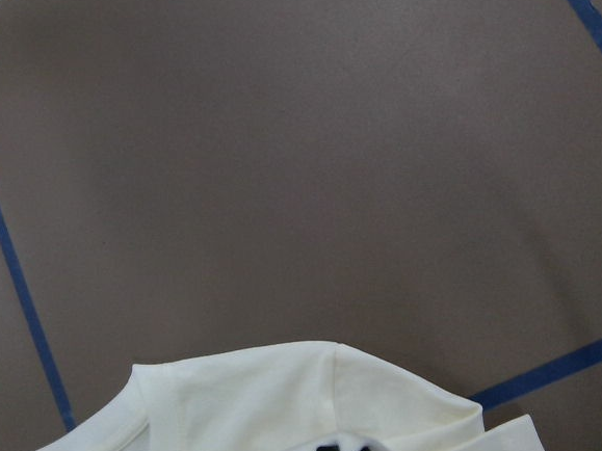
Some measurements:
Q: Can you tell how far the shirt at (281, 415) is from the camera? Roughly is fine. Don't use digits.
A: twenty-eight centimetres
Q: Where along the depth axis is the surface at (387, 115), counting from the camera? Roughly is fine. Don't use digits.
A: twenty-nine centimetres
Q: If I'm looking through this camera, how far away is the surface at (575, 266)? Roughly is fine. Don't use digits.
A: twenty-five centimetres
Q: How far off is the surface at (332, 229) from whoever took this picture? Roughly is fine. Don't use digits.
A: twenty-nine centimetres
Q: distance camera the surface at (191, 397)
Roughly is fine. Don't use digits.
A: thirty centimetres
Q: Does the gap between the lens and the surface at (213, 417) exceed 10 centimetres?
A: yes
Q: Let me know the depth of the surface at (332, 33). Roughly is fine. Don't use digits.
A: thirty centimetres
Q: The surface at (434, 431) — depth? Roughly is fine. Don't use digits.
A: twenty-six centimetres
